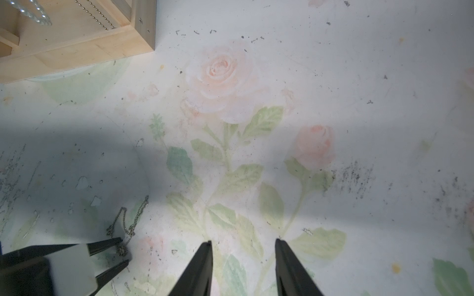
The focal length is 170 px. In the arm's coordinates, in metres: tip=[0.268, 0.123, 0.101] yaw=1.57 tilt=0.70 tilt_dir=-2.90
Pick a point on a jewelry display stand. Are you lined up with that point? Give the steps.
Jewelry display stand: pixel (116, 16)
Where the gripper would land if lowered straight down: (256, 221)
Error right in the picture ≈ -0.170 m
Error up in the picture ≈ 0.231 m
Picture right, in the arm's axes = (cos(yaw), sin(yaw)) = (cos(1.57), sin(1.57)) = (0.001, 1.000)
Picture up, in the arm's axes = (-sin(yaw), cos(yaw)) = (-1.000, 0.001)
Move = error right × picture right + error up × picture up = -0.170 × (0.001, 1.000) + 0.231 × (-1.000, 0.001) = (-0.231, -0.170) m
Goal = tip + move = (0.268, 0.123) + (-0.231, -0.170) = (0.037, -0.047) m
Distance to move = √((-0.231)² + (-0.170)²) = 0.287 m
Lined up (within 0.02 m)? 0.287 ≥ 0.02, so no
